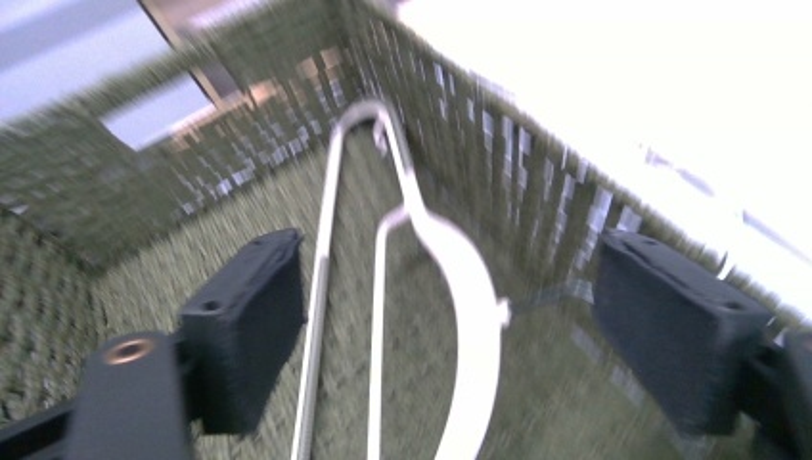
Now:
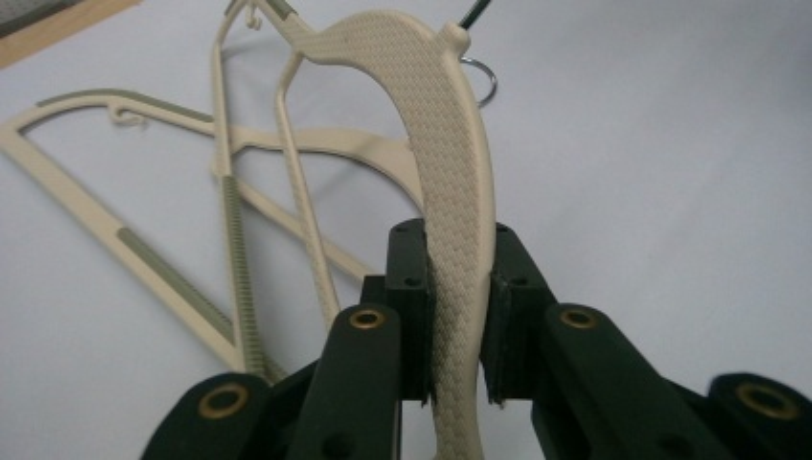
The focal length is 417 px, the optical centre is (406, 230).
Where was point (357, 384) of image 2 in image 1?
on the gripper
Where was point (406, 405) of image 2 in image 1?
out of view
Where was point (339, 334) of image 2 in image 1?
on the gripper
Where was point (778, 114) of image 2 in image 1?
out of view
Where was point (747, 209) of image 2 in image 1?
out of view
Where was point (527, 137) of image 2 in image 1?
out of view
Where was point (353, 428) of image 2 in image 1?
on the gripper
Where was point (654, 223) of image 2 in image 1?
out of view
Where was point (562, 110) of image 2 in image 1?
out of view
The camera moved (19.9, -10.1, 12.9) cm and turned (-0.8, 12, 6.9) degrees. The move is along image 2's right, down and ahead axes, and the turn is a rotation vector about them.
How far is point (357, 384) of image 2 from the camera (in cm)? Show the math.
Same point in image 1: it moves with the camera, so can't triangulate
Depth by eye ≈ 5.7 cm
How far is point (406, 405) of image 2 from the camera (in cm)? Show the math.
Same point in image 1: out of view, so can't triangulate
Depth by eye ≈ 14.9 cm
